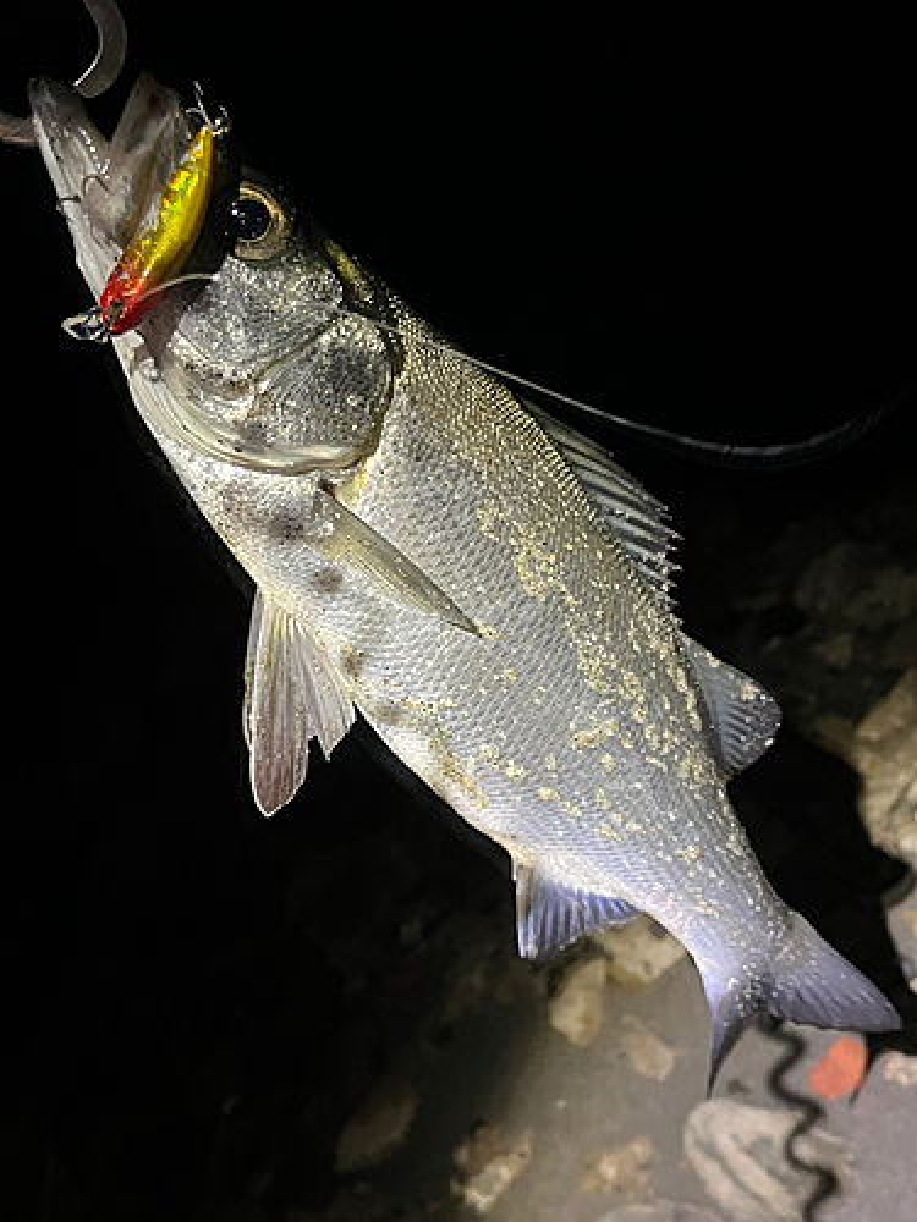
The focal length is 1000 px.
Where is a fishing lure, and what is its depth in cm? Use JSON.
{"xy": [155, 248], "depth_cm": 29.0}
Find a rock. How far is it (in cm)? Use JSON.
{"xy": [580, 1003], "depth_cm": 54.7}
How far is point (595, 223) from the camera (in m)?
0.671
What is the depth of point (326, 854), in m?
0.596
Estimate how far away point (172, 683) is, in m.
0.601
